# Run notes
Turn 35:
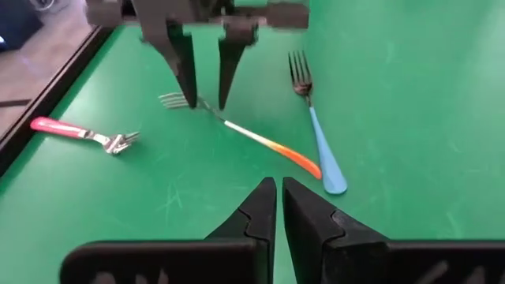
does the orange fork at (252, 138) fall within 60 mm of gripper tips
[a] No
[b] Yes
[a]
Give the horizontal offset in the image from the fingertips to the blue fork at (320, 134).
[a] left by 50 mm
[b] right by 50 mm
[b]
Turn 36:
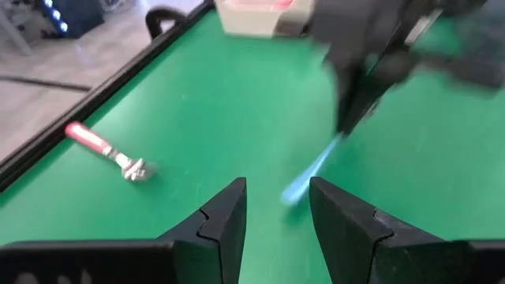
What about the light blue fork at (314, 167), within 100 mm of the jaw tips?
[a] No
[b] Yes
[a]
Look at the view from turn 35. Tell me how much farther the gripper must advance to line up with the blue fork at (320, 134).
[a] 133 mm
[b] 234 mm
[a]
